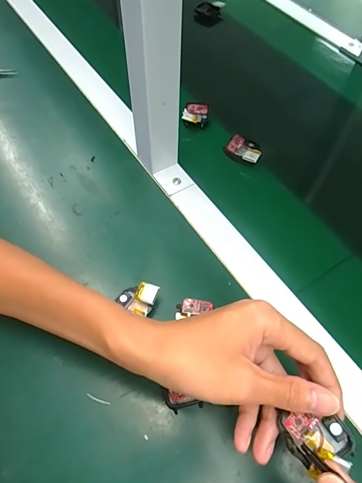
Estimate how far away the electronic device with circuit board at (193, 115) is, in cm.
50.4
